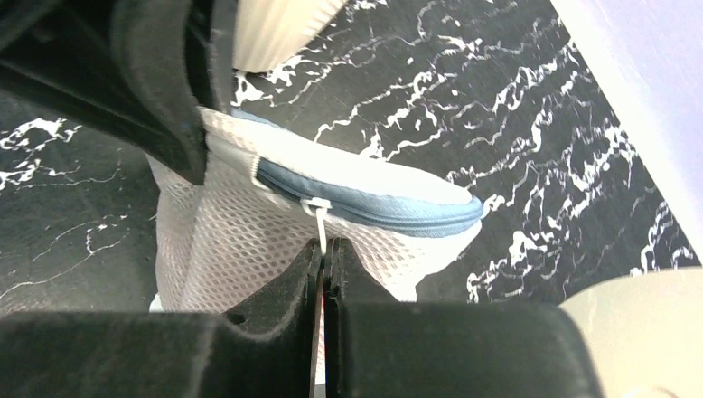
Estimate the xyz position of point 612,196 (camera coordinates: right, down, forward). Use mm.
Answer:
(330, -3, 495)

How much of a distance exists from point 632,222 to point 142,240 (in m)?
0.56

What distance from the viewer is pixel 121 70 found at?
0.273 ft

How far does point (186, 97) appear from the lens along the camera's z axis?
0.11m

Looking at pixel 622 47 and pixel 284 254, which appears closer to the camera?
pixel 284 254

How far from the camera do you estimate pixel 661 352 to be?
10.05 inches

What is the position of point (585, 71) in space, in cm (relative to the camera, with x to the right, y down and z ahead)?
(31.7, -17.3, 53.2)

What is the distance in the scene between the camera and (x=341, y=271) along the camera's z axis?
0.10m

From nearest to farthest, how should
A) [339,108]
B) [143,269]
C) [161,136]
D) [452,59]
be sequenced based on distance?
1. [161,136]
2. [143,269]
3. [339,108]
4. [452,59]

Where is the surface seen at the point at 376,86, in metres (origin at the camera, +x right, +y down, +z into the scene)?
(0.023, -0.105, 0.368)

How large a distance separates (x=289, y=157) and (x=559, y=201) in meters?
0.41

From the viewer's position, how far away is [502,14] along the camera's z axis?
480mm

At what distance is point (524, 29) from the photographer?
0.49 metres

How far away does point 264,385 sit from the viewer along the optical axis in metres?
0.05

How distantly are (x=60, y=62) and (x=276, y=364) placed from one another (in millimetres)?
106

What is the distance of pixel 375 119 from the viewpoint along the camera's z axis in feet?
1.18

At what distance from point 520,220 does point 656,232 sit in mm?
254

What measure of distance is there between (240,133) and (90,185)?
0.584 feet

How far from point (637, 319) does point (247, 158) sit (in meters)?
0.30

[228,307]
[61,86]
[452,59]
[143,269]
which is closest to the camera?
[61,86]

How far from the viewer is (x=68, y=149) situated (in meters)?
0.25

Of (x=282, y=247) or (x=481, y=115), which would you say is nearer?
(x=282, y=247)

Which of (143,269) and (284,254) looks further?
(143,269)
